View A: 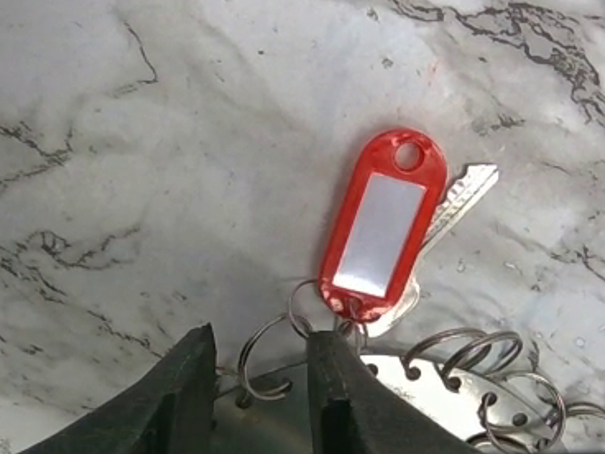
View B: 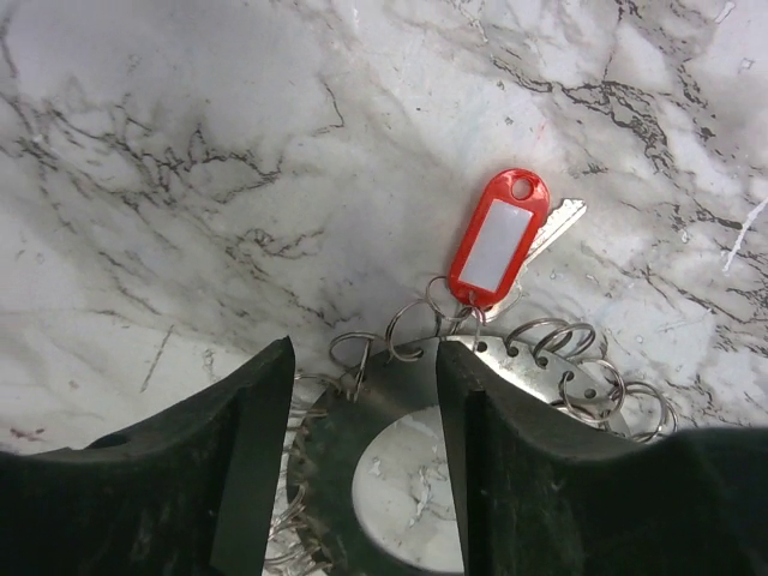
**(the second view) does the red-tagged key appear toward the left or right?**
Right

